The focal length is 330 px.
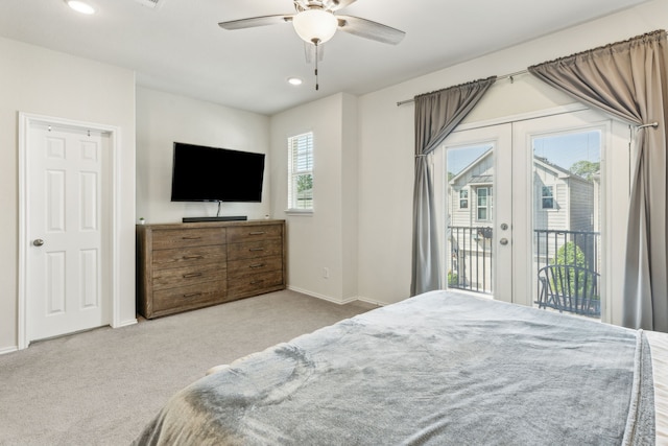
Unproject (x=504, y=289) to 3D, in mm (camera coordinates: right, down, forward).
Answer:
(1591, 623, 3092)

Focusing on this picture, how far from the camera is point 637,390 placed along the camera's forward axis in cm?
99

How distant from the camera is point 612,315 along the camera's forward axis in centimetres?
257

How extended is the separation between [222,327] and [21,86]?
9.15ft

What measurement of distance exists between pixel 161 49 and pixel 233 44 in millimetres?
689

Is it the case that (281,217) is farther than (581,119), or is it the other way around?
(281,217)

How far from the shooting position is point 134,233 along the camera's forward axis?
351 cm

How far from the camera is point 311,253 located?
462 cm

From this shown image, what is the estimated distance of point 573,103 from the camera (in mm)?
2664

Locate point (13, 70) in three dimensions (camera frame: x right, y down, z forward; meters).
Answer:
(-2.74, -1.30, 2.83)

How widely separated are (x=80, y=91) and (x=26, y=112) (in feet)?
1.59

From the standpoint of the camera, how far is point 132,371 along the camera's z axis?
97.5 inches

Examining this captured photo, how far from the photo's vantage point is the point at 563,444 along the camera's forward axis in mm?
791

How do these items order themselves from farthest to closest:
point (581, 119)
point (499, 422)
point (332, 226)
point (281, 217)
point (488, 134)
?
point (281, 217) → point (332, 226) → point (488, 134) → point (581, 119) → point (499, 422)

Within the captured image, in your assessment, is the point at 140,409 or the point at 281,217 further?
the point at 281,217

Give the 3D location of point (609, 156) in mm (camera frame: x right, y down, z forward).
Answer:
(2100, -510, 2531)

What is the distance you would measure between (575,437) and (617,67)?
274 cm

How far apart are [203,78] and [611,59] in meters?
3.76

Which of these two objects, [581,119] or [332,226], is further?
[332,226]

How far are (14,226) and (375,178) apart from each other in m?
3.58

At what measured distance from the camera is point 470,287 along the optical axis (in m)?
3.38

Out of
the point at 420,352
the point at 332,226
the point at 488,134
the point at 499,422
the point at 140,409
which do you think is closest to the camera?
the point at 499,422

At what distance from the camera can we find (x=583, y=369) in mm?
1150
